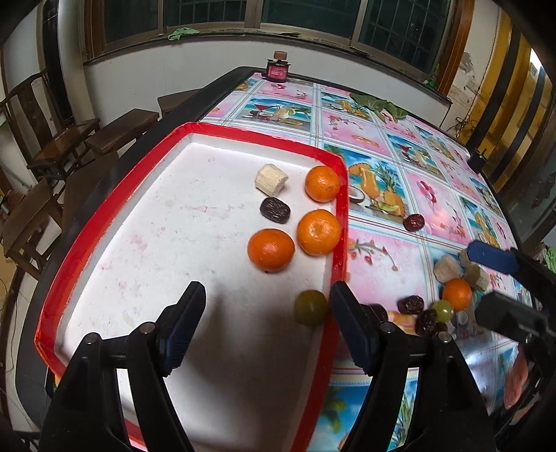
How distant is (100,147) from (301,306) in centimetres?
103.5

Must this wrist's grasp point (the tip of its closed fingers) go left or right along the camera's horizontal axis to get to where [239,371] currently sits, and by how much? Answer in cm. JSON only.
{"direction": "left", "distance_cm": 1.8}

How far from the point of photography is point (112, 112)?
121.6 centimetres

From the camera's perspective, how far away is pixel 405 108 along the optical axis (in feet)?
3.36

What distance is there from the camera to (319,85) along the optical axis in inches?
19.67

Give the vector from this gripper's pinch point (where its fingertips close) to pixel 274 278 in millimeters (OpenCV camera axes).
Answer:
(5, 4, 30)

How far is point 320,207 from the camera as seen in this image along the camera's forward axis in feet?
0.69

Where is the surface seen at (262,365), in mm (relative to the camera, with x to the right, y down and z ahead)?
(-4, 91, 122)

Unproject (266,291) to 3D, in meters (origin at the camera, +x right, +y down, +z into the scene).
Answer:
(-0.001, 0.047, 0.154)

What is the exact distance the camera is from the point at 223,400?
104 millimetres

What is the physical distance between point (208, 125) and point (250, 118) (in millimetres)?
106

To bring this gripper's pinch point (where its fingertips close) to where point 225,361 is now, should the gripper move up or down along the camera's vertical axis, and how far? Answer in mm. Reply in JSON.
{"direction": "down", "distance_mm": 53}

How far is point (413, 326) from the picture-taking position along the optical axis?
0.481ft

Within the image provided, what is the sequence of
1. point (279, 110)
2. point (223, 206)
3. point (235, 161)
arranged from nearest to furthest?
point (223, 206), point (235, 161), point (279, 110)

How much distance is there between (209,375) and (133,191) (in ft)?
0.59

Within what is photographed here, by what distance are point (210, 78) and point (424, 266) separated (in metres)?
1.43

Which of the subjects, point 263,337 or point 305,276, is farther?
point 305,276

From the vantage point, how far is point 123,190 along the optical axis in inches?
6.74

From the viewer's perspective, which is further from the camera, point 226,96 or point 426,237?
point 226,96

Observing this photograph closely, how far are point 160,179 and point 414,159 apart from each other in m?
0.42

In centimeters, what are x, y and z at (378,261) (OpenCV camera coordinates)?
(10.7, 3.2, 18.5)

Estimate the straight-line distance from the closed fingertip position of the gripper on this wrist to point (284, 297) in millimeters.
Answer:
31

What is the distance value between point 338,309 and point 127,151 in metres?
0.31

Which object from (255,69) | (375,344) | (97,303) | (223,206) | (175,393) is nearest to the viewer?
(375,344)

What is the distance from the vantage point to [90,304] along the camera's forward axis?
0.405 feet

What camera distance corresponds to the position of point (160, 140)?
261 mm

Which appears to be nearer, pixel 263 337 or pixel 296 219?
pixel 263 337
